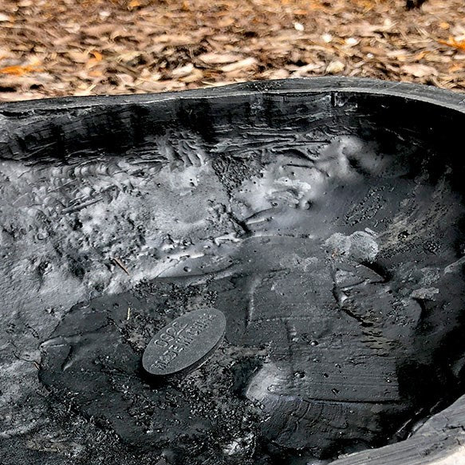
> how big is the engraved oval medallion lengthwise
5.0 cm.
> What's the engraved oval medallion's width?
2.7 cm.
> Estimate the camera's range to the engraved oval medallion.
68.2 cm.
